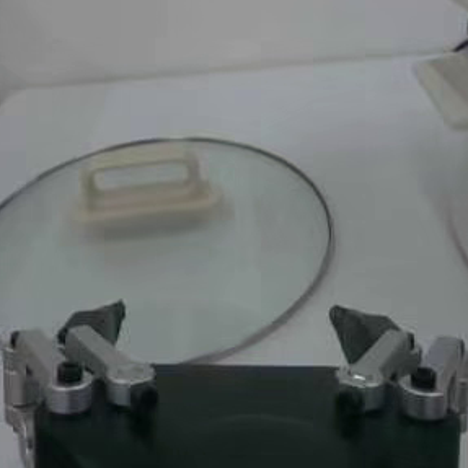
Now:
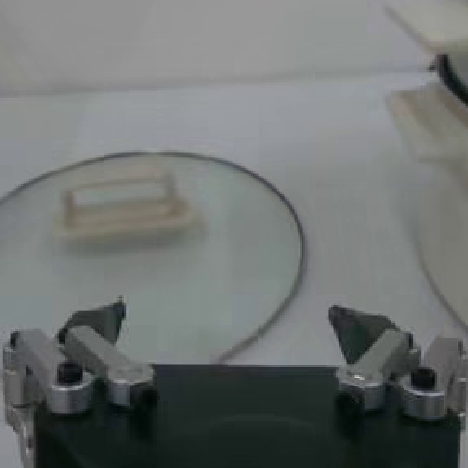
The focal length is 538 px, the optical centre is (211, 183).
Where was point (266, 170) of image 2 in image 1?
[289, 153]
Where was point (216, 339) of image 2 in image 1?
[243, 321]
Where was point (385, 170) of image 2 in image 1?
[412, 150]
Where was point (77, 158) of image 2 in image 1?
[97, 146]
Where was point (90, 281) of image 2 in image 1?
[113, 265]
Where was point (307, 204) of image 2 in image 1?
[332, 186]
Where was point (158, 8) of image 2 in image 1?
out of view
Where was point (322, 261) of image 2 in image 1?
[350, 242]
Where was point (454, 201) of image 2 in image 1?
out of view
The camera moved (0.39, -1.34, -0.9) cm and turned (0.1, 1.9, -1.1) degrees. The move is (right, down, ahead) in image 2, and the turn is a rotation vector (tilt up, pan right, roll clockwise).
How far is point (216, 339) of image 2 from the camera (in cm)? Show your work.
In image 1: (243, 321)
Lens distortion: small
With the camera's turn undone = (243, 321) rotated by (-0.1, -1.9, 1.1) degrees = (222, 322)
Parallax in y = 322 - 339 = -17 px
Pixels from centre = 322 - 183 = 139 px
Depth = (focal length * move down - pixels from centre * move ahead) / parallax = (538 * (-1.34) - 139 * (-0.9)) / (-17) = (-720.92 - (-125.1)) / (-17) = -595.82 / (-17) = 35.0 cm
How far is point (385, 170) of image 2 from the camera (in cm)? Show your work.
In image 1: (412, 150)
Lens distortion: small
With the camera's turn undone = (412, 150) rotated by (-0.1, -1.9, 1.1) degrees = (392, 155)
Parallax in y = 155 - 170 = -15 px
Pixels from centre = 155 - 183 = -28 px
Depth = (focal length * move down - pixels from centre * move ahead) / parallax = (538 * (-1.34) - (-28) * (-0.9)) / (-15) = (-720.92 - 25.2) / (-15) = -746.12 / (-15) = 49.7 cm
